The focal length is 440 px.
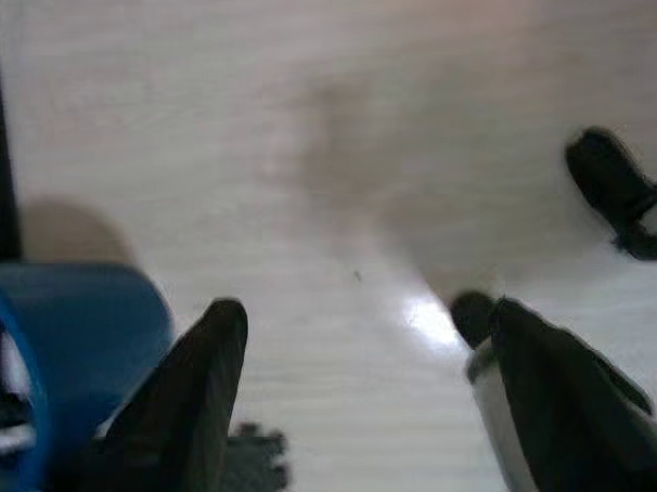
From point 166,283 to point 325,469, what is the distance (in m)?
0.332

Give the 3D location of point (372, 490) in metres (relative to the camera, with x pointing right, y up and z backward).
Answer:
(0.057, -0.319, -0.578)

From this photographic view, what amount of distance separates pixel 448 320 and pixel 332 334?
15.0 centimetres

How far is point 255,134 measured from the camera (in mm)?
595

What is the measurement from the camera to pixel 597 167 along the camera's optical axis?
512 millimetres

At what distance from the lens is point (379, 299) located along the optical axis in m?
0.573

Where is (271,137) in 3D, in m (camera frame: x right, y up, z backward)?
(-0.075, 0.144, -0.591)

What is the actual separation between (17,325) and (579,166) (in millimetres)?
621

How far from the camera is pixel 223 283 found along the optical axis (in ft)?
1.997

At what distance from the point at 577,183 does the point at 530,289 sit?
0.461 ft

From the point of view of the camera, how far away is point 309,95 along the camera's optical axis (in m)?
0.582

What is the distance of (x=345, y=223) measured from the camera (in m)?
0.575

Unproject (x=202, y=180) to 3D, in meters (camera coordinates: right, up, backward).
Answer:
(-0.172, 0.089, -0.609)

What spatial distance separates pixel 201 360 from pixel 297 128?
536mm

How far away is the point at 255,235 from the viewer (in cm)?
59.7

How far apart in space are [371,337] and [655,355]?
1.105ft

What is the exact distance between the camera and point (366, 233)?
0.570m

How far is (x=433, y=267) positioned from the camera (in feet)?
1.827
